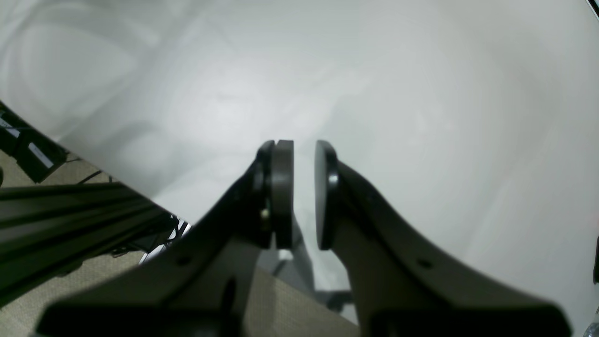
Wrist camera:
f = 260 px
Find which of the surface at (40,54) and the surface at (555,276) lies farther from the camera.
=> The surface at (555,276).
Which is farther away in this picture, the surface at (185,218) or the surface at (444,128)?
=> The surface at (444,128).
Which lies at a shorter distance from the camera: the surface at (124,63) or the surface at (590,113)?
=> The surface at (124,63).
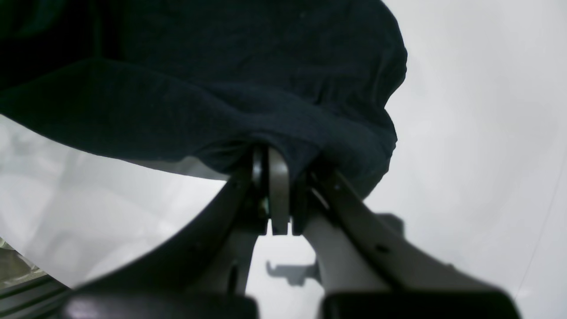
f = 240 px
Which is farther away in this picture, the surface at (344,209) or the surface at (177,174)?
=> The surface at (177,174).
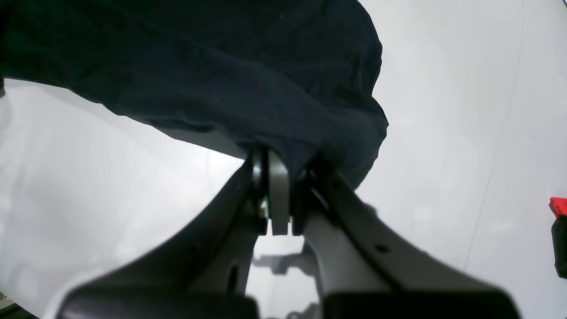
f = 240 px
Which is farther away in this picture, the surface at (312,55) or the surface at (552,72)?
=> The surface at (552,72).
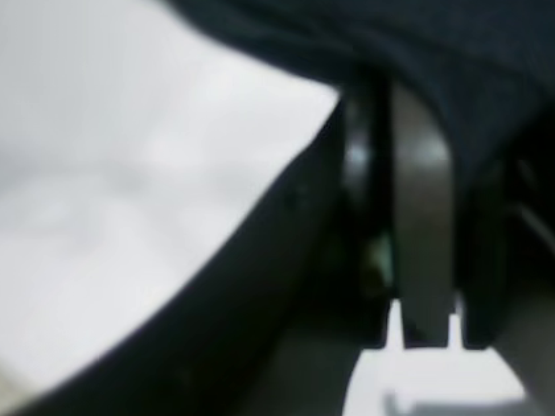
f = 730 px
Which is farther away in this picture, the surface at (427,128) or the surface at (163,222)?
=> The surface at (163,222).
